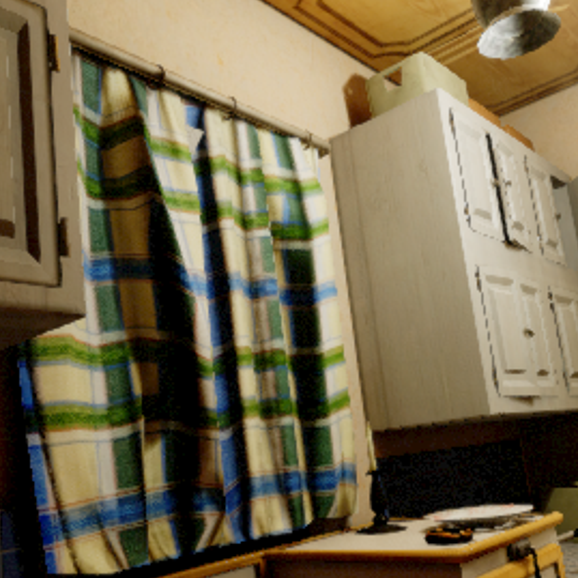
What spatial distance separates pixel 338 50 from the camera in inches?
115

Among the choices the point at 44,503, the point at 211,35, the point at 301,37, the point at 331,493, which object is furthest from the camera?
the point at 301,37

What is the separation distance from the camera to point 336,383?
7.02ft

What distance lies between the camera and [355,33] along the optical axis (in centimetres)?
282

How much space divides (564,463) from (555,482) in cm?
10

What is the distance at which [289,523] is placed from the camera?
189cm

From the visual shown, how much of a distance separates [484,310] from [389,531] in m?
0.78

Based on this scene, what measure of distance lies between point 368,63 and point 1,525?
7.90 ft

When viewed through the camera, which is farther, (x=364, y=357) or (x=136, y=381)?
(x=364, y=357)

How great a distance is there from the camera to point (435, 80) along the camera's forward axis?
2.61m

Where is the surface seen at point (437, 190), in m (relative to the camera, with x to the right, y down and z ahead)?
(0.50, -0.33, 2.34)

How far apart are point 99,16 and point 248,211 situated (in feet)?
2.20

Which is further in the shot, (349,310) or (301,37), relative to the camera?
(301,37)

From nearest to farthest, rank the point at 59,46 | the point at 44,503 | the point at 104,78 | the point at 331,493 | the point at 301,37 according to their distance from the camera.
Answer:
the point at 59,46 → the point at 44,503 → the point at 104,78 → the point at 331,493 → the point at 301,37

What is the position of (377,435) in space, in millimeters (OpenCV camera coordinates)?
(319, 534, 2451)

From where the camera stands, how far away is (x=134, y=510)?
5.01 ft

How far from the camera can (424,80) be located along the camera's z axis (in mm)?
2582

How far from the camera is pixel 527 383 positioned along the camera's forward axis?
232cm

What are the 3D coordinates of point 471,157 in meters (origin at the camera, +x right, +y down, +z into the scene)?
(0.64, -0.45, 2.44)

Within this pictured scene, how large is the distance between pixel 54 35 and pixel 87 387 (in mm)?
756

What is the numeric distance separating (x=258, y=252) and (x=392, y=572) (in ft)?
3.22

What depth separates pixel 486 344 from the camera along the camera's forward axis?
7.23 ft

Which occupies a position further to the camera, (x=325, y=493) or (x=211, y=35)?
(x=211, y=35)
